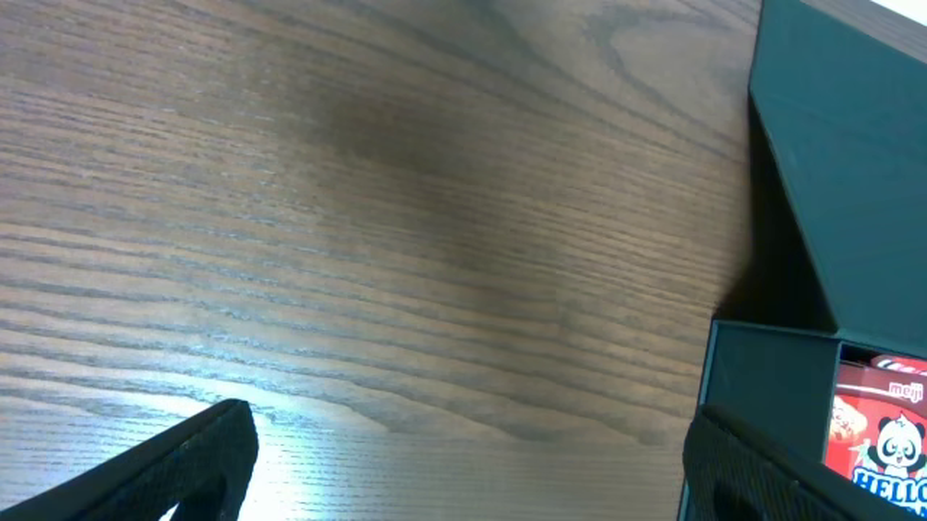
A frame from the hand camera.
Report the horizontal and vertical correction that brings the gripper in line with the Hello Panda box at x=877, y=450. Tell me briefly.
The offset is 8.3 inches right and 4.8 inches down.
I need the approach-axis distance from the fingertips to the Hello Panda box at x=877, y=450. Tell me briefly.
Something like 4.0 inches.
